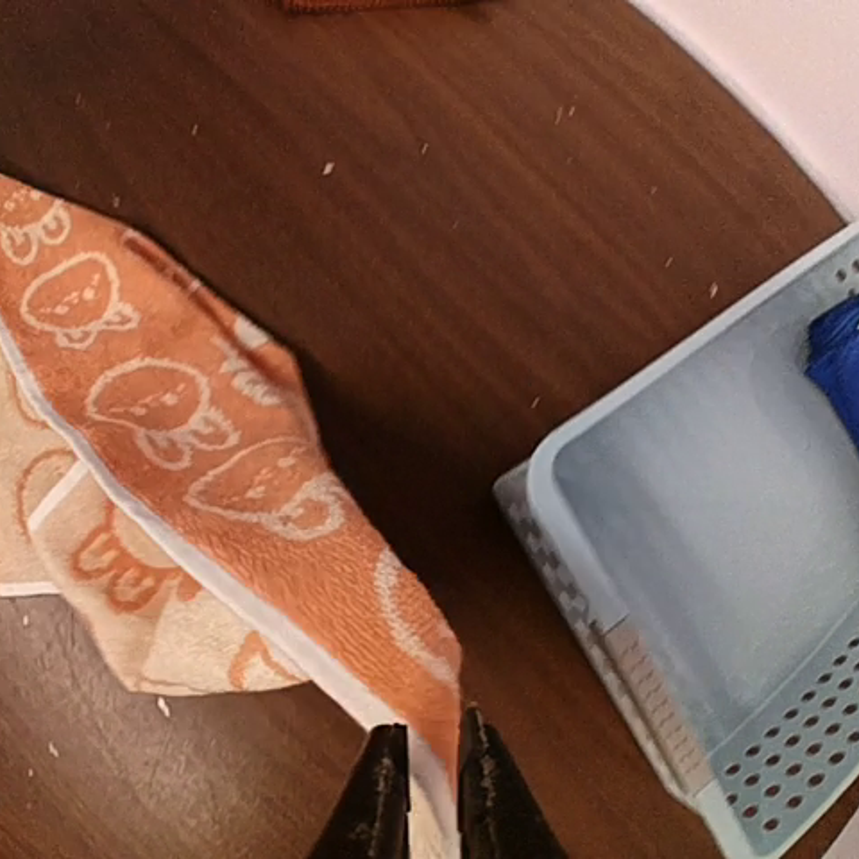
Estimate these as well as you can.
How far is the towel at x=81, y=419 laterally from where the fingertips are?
left: 150 millimeters
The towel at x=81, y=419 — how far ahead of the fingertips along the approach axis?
roughly 150 millimeters
